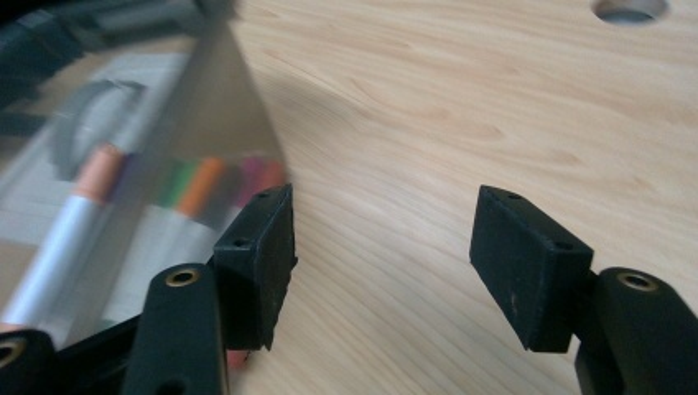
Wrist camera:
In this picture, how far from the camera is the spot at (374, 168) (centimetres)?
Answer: 25.6 cm
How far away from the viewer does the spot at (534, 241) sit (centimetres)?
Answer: 7.6 cm
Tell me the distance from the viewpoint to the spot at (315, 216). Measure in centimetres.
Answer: 24.5 cm
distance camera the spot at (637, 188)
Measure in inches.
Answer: 8.0 in
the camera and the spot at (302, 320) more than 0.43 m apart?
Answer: no
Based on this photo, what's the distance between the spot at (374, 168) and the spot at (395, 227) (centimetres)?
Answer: 5.1 cm
